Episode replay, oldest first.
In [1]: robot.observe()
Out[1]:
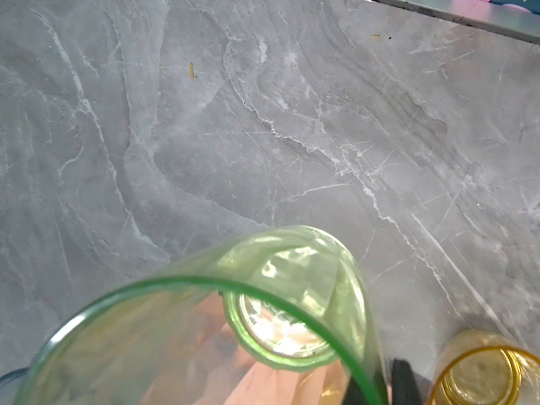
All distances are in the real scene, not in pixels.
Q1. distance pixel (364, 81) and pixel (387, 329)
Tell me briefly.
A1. Just about 0.208 meters.

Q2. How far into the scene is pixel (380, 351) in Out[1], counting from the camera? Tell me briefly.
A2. 0.283 meters.

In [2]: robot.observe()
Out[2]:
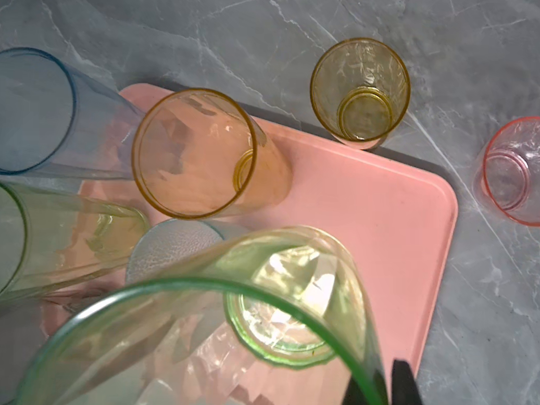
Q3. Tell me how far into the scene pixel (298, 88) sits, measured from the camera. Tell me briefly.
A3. Somewhere near 0.387 meters.

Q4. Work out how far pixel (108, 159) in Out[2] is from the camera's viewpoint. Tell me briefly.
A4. I'd estimate 0.319 meters.

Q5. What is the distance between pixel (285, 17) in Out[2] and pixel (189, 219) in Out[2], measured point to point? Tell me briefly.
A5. About 0.257 meters apart.

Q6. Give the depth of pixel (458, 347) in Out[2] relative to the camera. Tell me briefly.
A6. Somewhere near 0.323 meters.

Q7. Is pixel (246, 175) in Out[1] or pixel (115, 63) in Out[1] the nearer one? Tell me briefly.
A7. It looks like pixel (246, 175) in Out[1] is nearer.

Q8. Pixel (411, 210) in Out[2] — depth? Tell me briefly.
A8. 0.340 meters from the camera.

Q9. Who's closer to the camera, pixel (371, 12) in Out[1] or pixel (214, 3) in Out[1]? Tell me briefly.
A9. Pixel (371, 12) in Out[1] is the nearer one.

